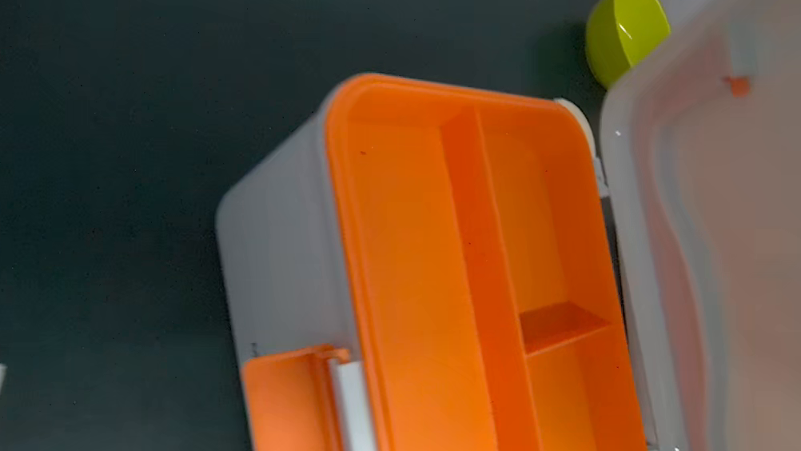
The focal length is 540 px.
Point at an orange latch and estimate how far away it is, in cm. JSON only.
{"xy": [296, 426], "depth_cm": 17.5}
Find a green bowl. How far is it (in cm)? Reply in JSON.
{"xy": [627, 25], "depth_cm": 54.2}
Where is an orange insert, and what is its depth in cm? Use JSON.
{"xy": [428, 317], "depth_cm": 22.2}
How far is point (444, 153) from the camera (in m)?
0.24
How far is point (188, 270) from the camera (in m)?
0.26
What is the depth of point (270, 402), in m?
0.17
